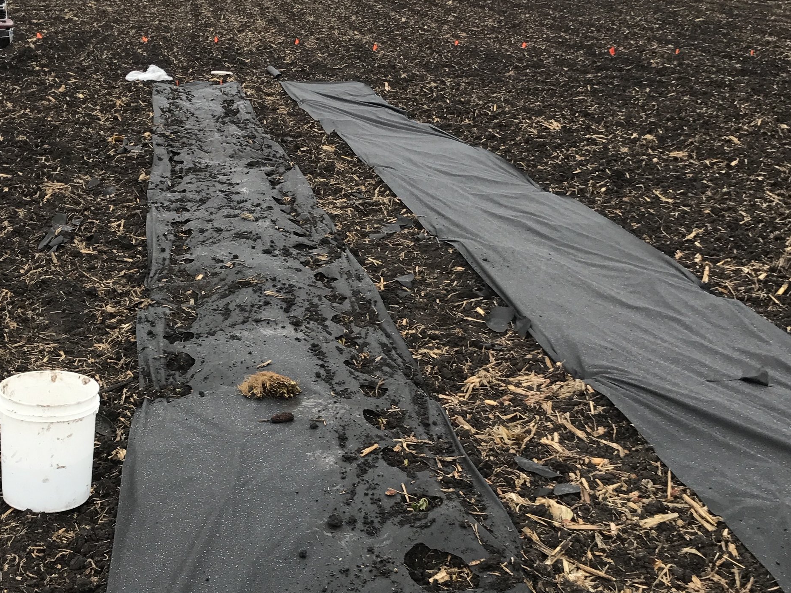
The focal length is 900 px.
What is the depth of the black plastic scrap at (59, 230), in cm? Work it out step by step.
Edge pixels: (64, 212), (45, 251)
Physical size ~ 33.3 cm
Size in the image = sqrt((64 - 45)**2 + (251 - 212)**2) = 43 px
Distance = focal length * physical size / size in the image = 900 * 33.3 / 43 = 697.0 cm
